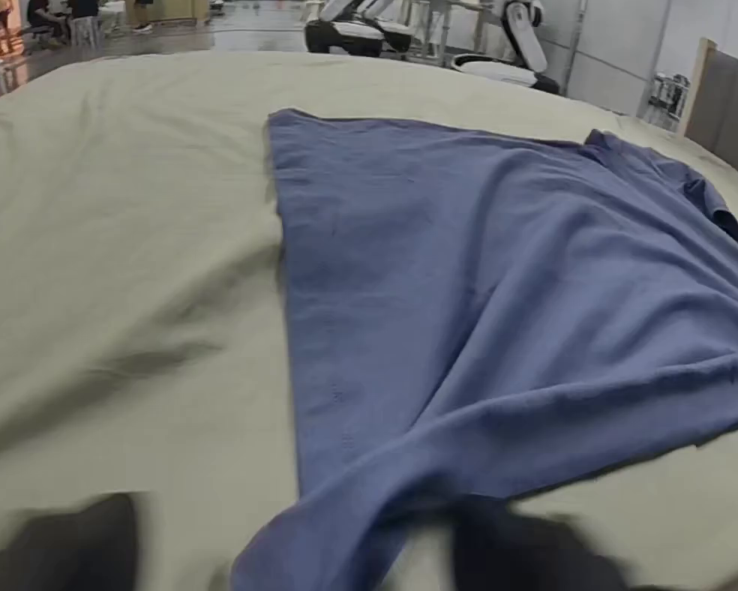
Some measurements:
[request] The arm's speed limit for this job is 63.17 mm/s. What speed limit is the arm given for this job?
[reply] The arm's speed limit is 63.17 mm/s.
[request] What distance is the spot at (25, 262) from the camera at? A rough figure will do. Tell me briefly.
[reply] 20 centimetres or so.
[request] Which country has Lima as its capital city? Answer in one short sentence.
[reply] Lima is the capital of Peru.
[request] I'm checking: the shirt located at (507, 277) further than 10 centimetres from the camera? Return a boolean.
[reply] true
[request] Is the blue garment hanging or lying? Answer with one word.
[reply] Lying
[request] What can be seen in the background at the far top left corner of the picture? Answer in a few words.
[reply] People
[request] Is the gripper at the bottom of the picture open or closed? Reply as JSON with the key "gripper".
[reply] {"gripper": "open"}
